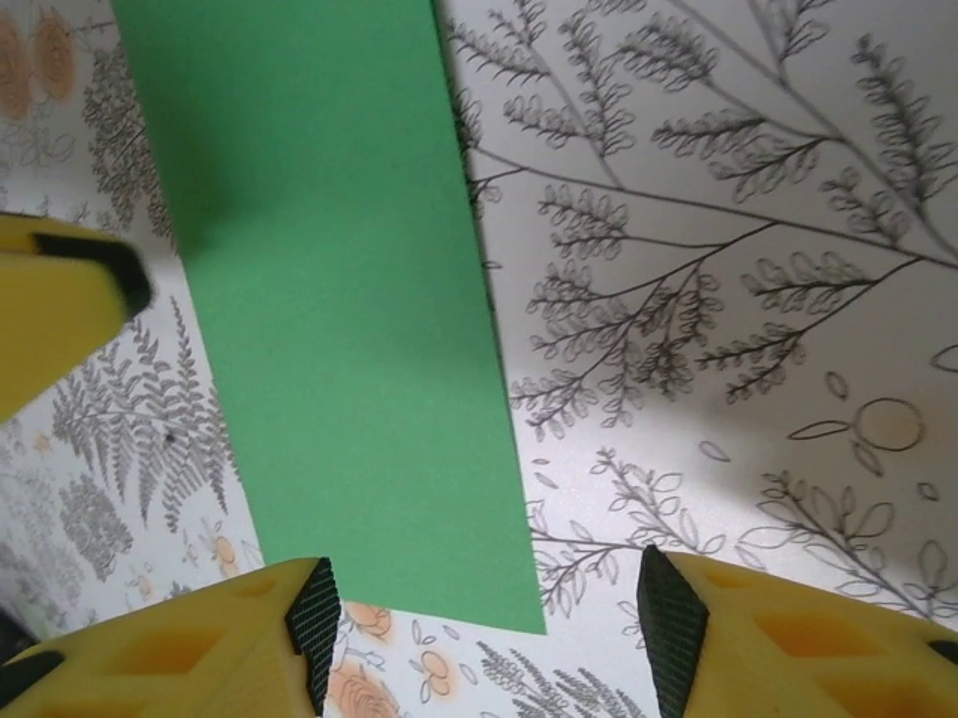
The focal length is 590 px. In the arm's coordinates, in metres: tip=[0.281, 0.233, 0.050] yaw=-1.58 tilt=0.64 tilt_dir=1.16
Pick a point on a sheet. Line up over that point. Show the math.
Sheet: at (331, 299)
Going straight down, the gripper lands at: (591, 493)
Offset right in the image ≈ -0.070 m
Offset up in the image ≈ 0.039 m
Image right, in the arm's axes = (cos(yaw), sin(yaw)) = (cos(-1.58), sin(-1.58)) = (-0.009, -1.000)
Image up, in the arm's axes = (-sin(yaw), cos(yaw)) = (1.000, -0.009)
Move = offset right * image right + offset up * image up = -0.070 * (-0.009, -1.000) + 0.039 * (1.000, -0.009) = (0.040, 0.070) m
Goal = tip + move = (0.281, 0.233) + (0.040, 0.070) = (0.321, 0.303) m
Distance to move = sqrt(0.040^2 + 0.070^2) = 0.081 m
Already lined up (within 0.02 m)? 0.081 >= 0.02, so no
